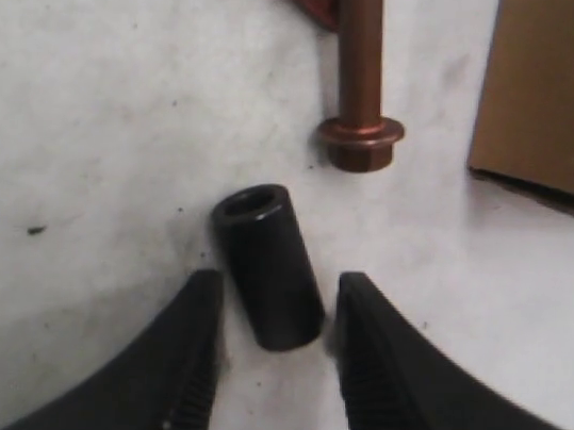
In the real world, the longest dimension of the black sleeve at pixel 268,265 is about 0.038 m.
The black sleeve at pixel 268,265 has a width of 0.017 m.
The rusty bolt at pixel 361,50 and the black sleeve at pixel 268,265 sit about 0.050 m from each other.
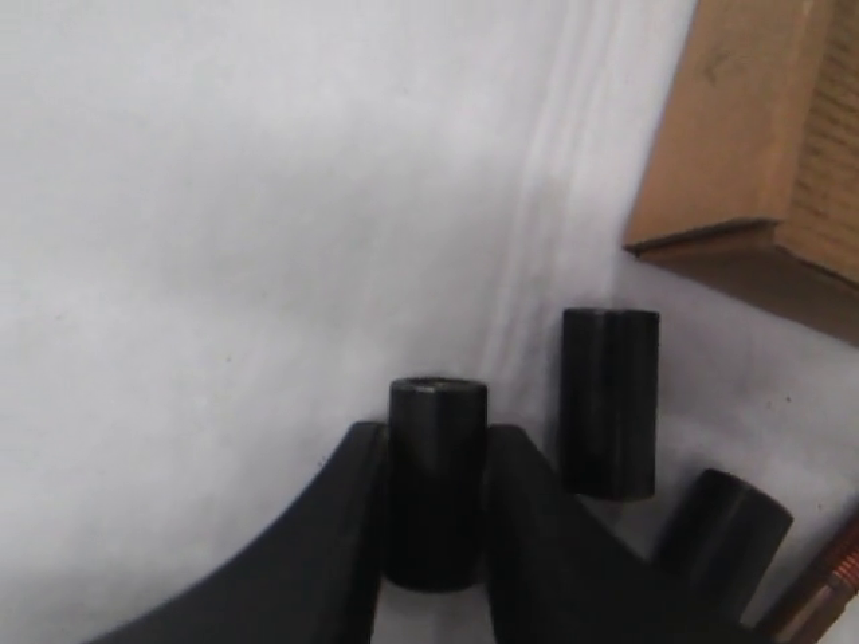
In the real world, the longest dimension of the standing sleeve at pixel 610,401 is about 0.033 m.
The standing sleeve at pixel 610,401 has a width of 0.017 m.
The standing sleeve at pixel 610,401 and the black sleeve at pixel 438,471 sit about 0.034 m from each other.
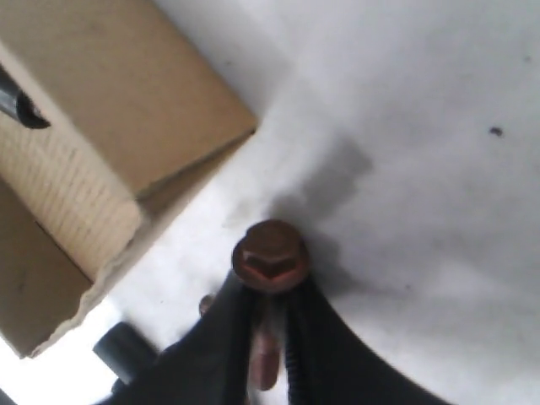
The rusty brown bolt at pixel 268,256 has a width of 0.019 m.
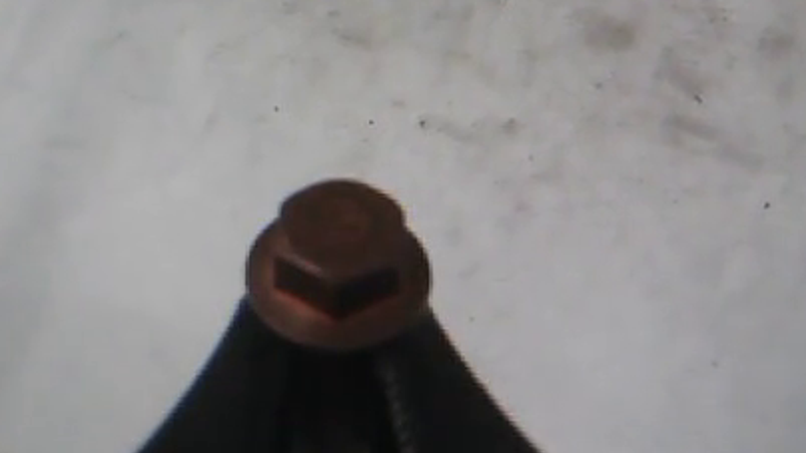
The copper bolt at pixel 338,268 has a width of 0.019 m.
